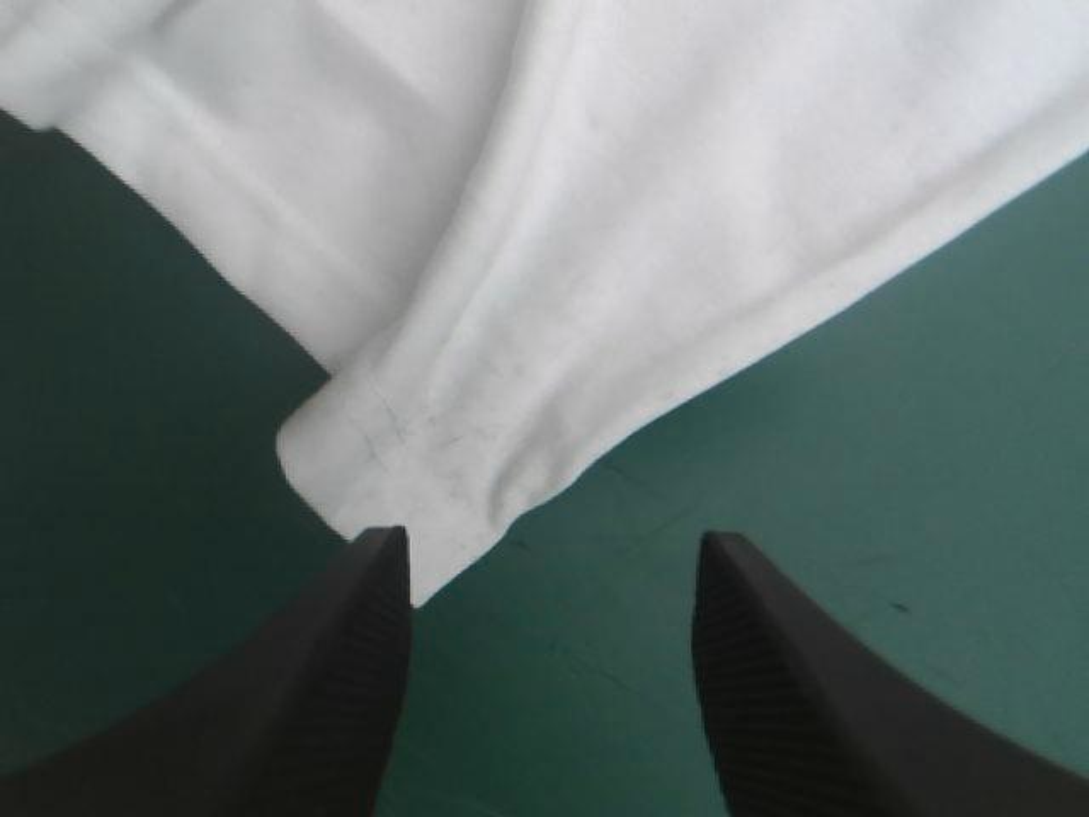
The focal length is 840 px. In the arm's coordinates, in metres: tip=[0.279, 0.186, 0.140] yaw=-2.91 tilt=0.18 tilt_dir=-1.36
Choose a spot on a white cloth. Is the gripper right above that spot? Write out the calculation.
White cloth: pixel (531, 220)
Going straight down, the gripper lands at: (548, 474)
Offset right in the picture ≈ -0.004 m
Offset up in the picture ≈ 0.052 m
Picture right, in the arm's axes = (cos(yaw), sin(yaw)) = (cos(-2.91), sin(-2.91)) = (-0.973, -0.230)
Picture up, in the arm's axes = (-sin(yaw), cos(yaw)) = (0.230, -0.973)
Move = offset right · picture right + offset up · picture up = -0.004 · (-0.973, -0.230) + 0.052 · (0.230, -0.973) = (0.016, -0.050) m
Goal = tip + move = (0.279, 0.186) + (0.016, -0.050) = (0.295, 0.136) m
Length of the move = √(0.016² + (-0.050)²) = 0.052 m
Lined up (within 0.02 m)? 0.052 ≥ 0.02, so no
